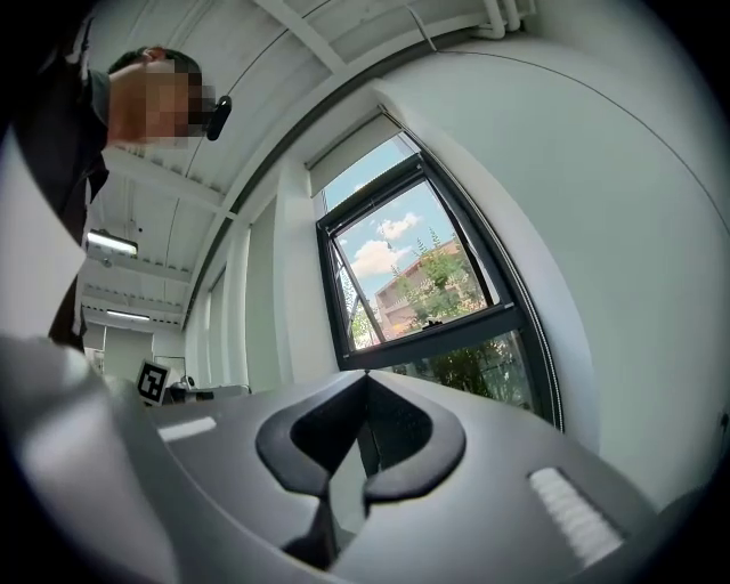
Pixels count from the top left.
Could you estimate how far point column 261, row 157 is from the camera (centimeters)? ~106.4 centimeters
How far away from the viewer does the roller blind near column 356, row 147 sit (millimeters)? ~923 millimeters
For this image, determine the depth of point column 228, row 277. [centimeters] ~123.1 centimeters
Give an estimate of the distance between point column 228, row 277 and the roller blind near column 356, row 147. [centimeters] ~142.1 centimeters
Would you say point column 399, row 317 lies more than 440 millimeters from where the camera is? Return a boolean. True
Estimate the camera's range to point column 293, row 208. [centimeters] ~87.0 centimeters
